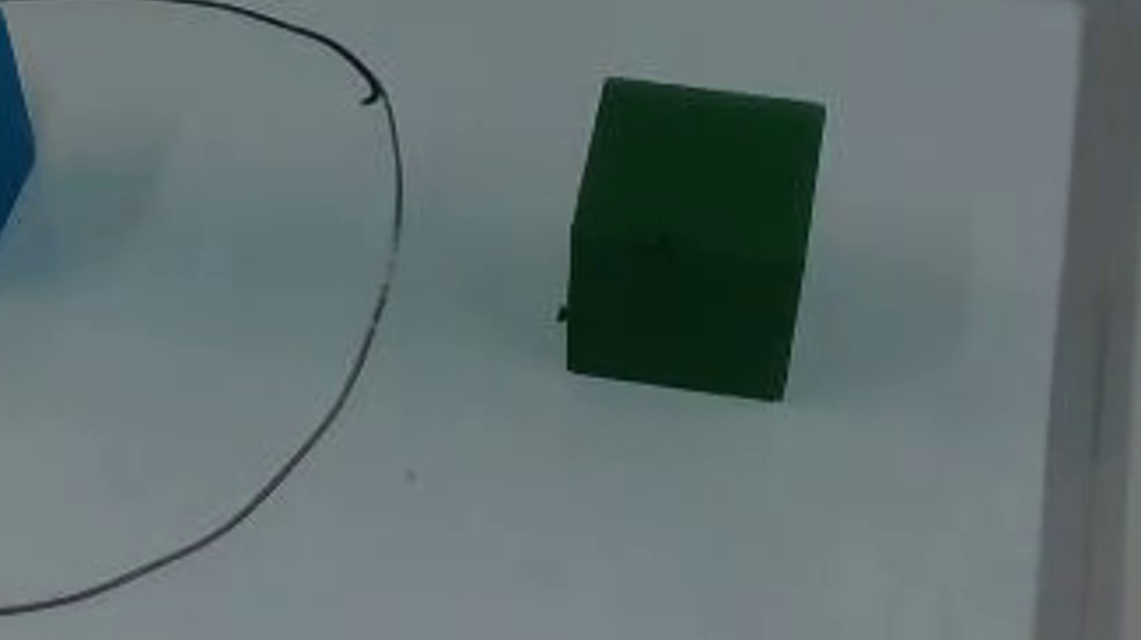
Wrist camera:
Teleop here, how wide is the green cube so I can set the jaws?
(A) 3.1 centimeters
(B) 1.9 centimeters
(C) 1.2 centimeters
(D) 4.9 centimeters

D

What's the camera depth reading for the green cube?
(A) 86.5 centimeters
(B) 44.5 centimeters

B

